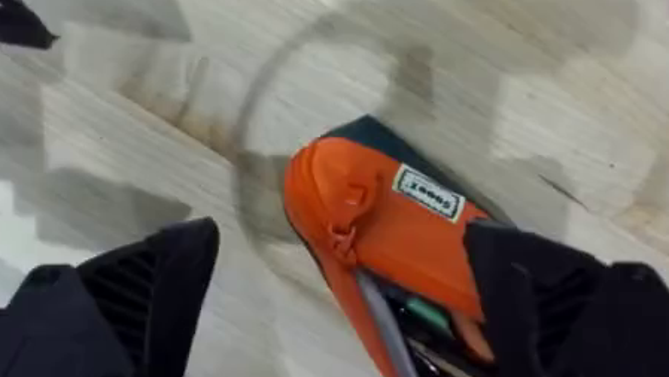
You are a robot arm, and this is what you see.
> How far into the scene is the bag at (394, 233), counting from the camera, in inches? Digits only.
9.5
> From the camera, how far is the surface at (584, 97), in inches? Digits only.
11.8
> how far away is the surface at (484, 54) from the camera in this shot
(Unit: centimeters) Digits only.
29.9
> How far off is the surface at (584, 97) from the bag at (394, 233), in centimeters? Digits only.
14.4
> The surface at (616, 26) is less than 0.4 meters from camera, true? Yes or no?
yes
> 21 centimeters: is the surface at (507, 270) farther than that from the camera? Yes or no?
no
